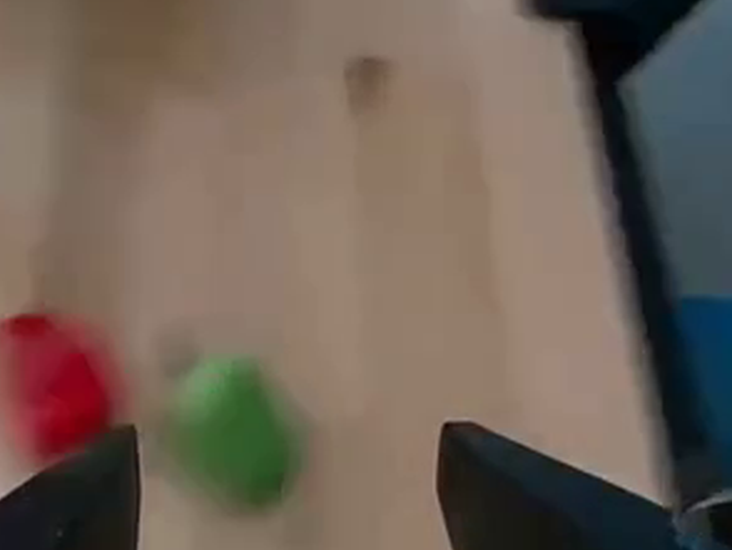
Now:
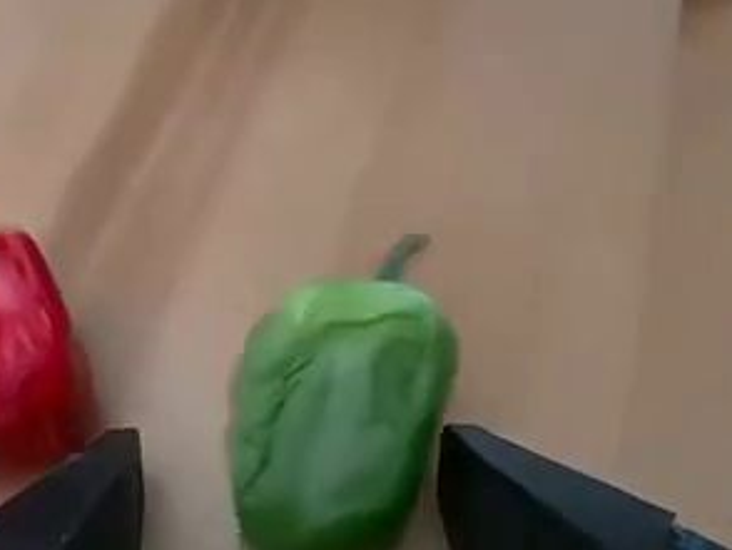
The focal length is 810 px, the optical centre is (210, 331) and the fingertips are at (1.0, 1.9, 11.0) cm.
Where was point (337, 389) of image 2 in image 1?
[235, 407]
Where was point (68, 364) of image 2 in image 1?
[97, 387]
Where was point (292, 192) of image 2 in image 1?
[170, 257]
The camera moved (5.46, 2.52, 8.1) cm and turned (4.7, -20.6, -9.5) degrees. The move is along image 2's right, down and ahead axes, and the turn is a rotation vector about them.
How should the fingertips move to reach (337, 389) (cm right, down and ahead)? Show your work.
In image 1: (235, 407)
Lens distortion: small
Without the rotation = (235, 407) rotated by (-4.7, 20.6, 9.5) degrees = (524, 513)
Shift in x = 524 − 337 = 187 px
Pixels from centre = 524 − 210 = 314 px
Depth = (focal length × move right − pixels from centre × move ahead) ÷ shift = (810 × 5.46 − 314 × 8.1) ÷ 187 = (4422.6 − 2543.4) ÷ 187 = 1879.2 ÷ 187 = 10.0 cm
Right of the camera = (x − centre x) × depth ÷ focal length = (337 − 210) × 10.0 ÷ 810 = 1.6 cm
Down from the camera = (y − centre y) × depth ÷ focal length = (389 − 331) × 10.0 ÷ 810 = 0.7 cm
From the fingertips = (right, down, depth) − fingertips = (1.6, 0.7, 10.0) − (1.0, 1.9, 11.0) = (0.6, -1.2, -1.0) cm
Between the fingers? maybe
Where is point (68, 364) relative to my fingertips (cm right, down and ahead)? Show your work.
In image 1: (97, 387)
Lens distortion: small
Without the rotation = (97, 387) rotated by (-4.7, 20.6, 9.5) degrees = (377, 461)
Shift in x = 377 − 68 = 309 px
Pixels from centre = 377 − 210 = 167 px
Depth = (focal length × move right − pixels from centre × move ahead) ÷ shift = (810 × 5.46 − 167 × 8.1) ÷ 309 = (4422.6 − 1352.7) ÷ 309 = 3069.9 ÷ 309 = 9.9 cm
Right of the camera = (x − centre x) × depth ÷ focal length = (68 − 210) × 9.9 ÷ 810 = -1.7 cm
Down from the camera = (y − centre y) × depth ÷ focal length = (364 − 331) × 9.9 ÷ 810 = 0.4 cm
From the fingertips = (right, down, depth) − fingertips = (-1.7, 0.4, 9.9) − (1.0, 1.9, 11.0) = (-2.7, -1.5, -1.1) cm
Between the fingers? maybe
